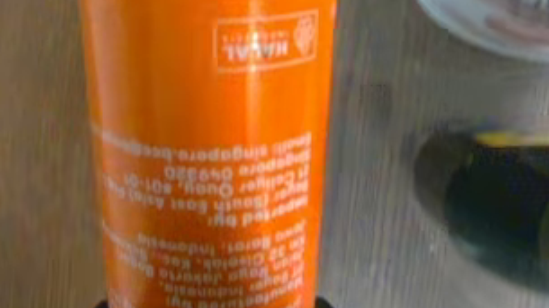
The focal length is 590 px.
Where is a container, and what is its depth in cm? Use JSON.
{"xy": [207, 15], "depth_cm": 5.8}
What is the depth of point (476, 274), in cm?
19.3
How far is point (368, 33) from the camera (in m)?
0.196
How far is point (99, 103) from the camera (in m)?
0.068
